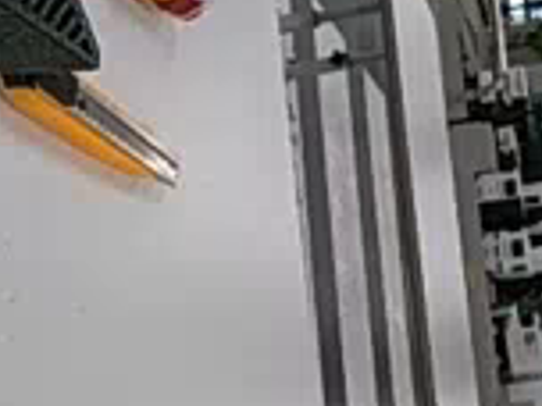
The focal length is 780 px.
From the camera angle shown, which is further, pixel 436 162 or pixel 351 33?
pixel 351 33

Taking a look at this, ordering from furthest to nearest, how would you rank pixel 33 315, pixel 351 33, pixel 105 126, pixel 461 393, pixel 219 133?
pixel 351 33 > pixel 461 393 > pixel 219 133 > pixel 105 126 > pixel 33 315

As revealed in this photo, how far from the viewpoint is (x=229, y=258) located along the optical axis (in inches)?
22.05

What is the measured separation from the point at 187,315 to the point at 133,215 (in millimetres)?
78

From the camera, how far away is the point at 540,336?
30.629ft

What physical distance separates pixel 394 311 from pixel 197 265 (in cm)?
405.5

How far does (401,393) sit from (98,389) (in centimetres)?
406.3

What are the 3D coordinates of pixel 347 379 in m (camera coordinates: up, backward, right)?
(-0.786, -3.382, 0.343)

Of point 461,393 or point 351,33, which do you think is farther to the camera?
point 351,33

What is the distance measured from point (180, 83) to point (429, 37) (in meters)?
1.400

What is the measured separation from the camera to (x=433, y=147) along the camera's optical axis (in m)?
1.626

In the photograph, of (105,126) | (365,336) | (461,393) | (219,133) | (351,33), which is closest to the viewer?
(105,126)

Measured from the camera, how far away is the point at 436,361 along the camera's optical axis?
1307mm

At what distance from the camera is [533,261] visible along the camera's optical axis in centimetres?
961.4

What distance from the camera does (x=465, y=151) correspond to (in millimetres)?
7053

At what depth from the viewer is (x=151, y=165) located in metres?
0.443

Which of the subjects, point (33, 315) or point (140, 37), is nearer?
point (33, 315)

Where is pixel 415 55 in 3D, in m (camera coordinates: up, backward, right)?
(0.294, -1.559, 0.292)

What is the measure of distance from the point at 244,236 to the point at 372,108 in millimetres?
4258

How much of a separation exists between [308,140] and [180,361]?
9.773 ft

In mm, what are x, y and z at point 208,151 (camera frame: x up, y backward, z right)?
(35, -555, -41)

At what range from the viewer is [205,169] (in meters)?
0.547

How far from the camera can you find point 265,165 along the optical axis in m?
0.657
